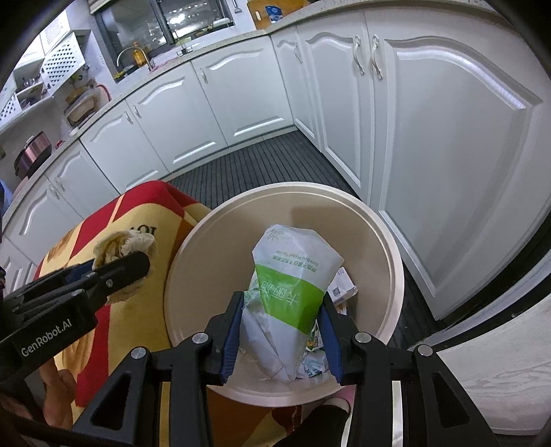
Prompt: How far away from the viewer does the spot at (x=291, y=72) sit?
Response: 32.1 in

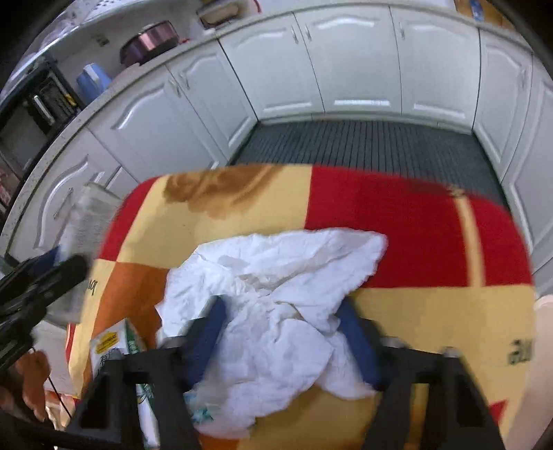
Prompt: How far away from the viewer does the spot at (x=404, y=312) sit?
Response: 4.1 in

